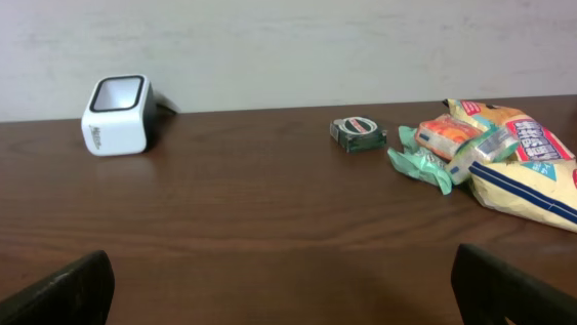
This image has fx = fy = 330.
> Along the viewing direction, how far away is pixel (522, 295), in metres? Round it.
0.07 metres
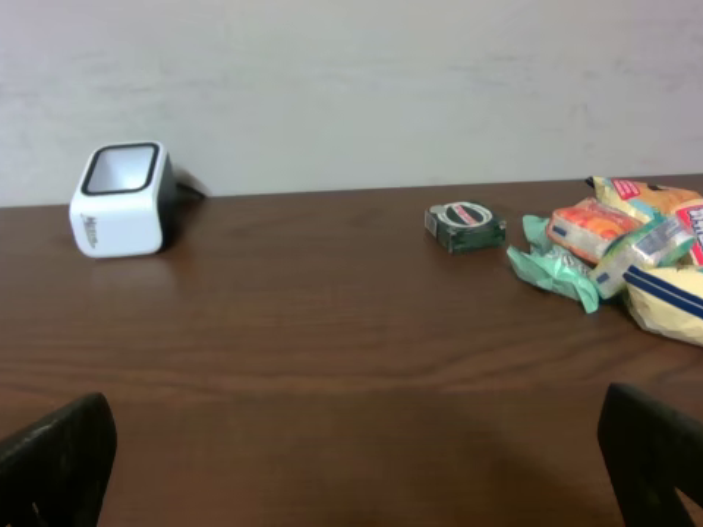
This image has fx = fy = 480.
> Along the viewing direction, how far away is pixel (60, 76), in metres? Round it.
0.53 metres
